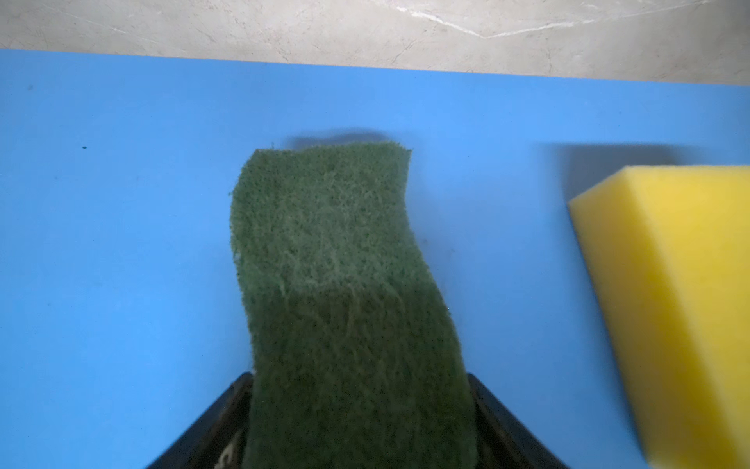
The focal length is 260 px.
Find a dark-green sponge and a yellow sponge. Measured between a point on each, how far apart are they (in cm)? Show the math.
Dark-green sponge: at (363, 394), depth: about 7.6 cm
Yellow sponge: at (662, 222), depth: about 9.5 cm
Offset in the image plane: about 11.9 cm
Depth offset = 9.5 - 7.6 = 1.9 cm
Distance = sqrt(offset in the image plane^2 + depth offset^2) = sqrt(11.9^2 + 1.9^2) = 12.1 cm
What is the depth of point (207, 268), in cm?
11.2
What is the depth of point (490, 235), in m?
0.121
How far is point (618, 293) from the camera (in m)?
0.104
